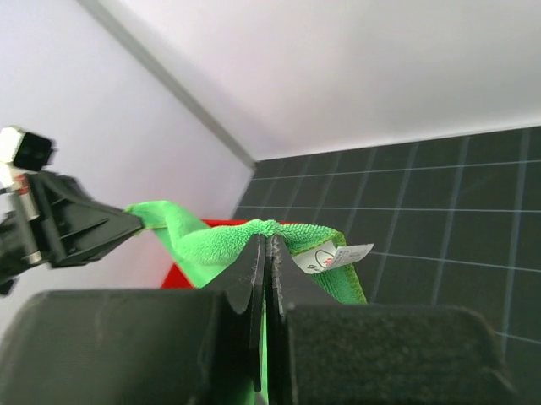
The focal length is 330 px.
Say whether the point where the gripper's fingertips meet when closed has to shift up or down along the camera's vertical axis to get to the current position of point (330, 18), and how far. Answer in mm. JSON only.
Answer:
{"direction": "up", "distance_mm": 368}

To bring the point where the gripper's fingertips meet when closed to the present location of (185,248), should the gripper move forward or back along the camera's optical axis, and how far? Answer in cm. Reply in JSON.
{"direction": "forward", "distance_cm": 4.7}

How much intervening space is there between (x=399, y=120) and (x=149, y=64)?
0.681m

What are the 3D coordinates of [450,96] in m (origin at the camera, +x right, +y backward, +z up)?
(0.362, -0.666, 0.214)

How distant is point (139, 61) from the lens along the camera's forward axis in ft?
2.986

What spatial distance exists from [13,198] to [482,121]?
2.621 ft

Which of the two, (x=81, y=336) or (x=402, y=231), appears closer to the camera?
(x=81, y=336)

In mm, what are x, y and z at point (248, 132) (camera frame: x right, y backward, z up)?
(-72, -1048, 219)

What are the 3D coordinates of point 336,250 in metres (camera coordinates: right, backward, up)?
(0.029, -0.150, -0.022)

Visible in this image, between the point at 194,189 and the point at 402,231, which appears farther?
the point at 194,189

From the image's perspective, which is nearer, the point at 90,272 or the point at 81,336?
the point at 81,336

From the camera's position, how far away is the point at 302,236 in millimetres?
152

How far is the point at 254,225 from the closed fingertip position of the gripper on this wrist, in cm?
1.0

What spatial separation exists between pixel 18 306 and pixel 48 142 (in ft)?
1.820

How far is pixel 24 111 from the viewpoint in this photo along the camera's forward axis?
0.728m

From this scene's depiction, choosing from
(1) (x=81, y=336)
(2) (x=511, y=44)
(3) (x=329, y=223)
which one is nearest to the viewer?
(1) (x=81, y=336)

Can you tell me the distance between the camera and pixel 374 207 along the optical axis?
740 millimetres

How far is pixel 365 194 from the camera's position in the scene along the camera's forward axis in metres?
0.776

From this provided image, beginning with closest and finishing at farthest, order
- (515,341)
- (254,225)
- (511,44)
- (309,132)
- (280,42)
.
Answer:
(254,225) → (515,341) → (511,44) → (280,42) → (309,132)

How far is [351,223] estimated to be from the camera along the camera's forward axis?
0.757 m

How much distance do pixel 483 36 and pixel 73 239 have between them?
0.671 m

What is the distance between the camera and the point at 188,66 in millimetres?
892

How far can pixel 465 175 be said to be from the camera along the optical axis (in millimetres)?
649

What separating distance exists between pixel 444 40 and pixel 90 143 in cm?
80.9

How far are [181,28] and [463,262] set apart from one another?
78.9 centimetres

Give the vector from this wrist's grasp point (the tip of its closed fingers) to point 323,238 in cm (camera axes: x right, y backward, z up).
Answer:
(2.7, -0.5, 0.1)

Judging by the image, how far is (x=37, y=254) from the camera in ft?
1.008
